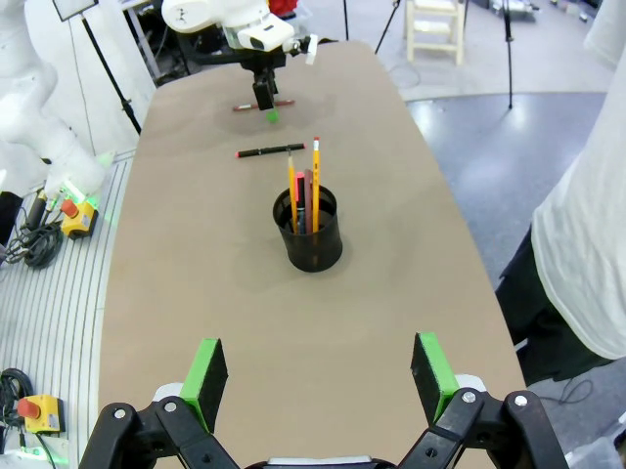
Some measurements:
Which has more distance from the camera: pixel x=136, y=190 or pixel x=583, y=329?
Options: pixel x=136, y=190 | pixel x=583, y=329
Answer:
pixel x=136, y=190
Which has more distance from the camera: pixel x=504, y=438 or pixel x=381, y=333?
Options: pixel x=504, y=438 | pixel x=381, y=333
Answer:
pixel x=381, y=333
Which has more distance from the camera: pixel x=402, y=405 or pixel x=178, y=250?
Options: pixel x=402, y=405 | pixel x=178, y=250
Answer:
pixel x=178, y=250
